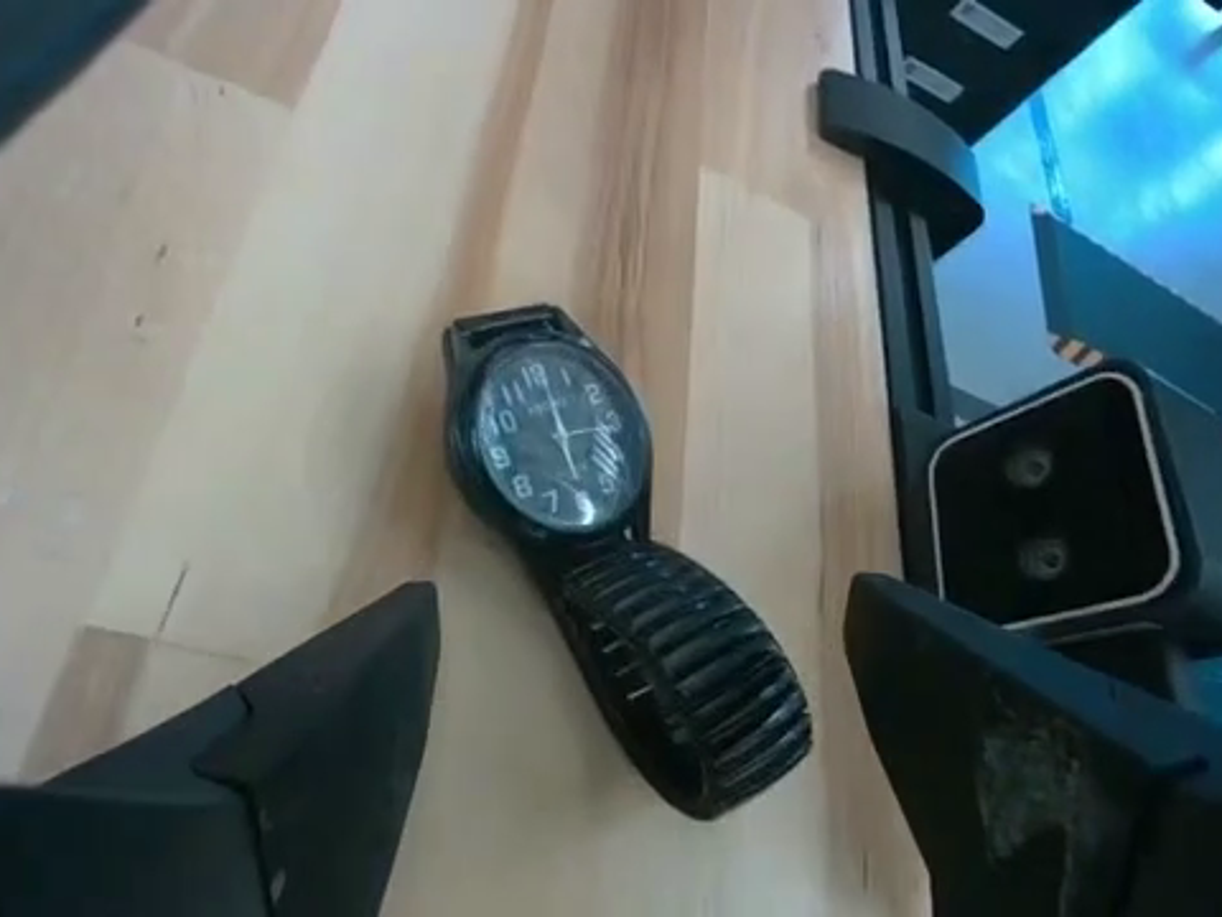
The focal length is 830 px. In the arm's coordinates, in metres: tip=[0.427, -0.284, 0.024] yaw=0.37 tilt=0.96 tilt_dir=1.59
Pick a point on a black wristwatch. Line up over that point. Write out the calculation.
Black wristwatch: at (612, 582)
Where the gripper would land: (614, 635)
Offset right in the picture ~ 0.000 m
Offset up in the picture ~ 0.008 m
Picture right, in the arm's axes = (cos(yaw), sin(yaw)) = (cos(0.37), sin(0.37)) = (0.932, 0.362)
Picture up, in the arm's axes = (-sin(yaw), cos(yaw)) = (-0.362, 0.932)
Move = offset right * picture right + offset up * picture up = 0.000 * (0.932, 0.362) + 0.008 * (-0.362, 0.932) = (-0.003, 0.007) m
Goal = tip + move = (0.427, -0.284) + (-0.003, 0.007) = (0.424, -0.277) m
Distance to move = sqrt((-0.003)**2 + 0.007**2) = 0.008 m
Lined up before the move (within 0.02 m)? 0.008 < 0.02, so yes
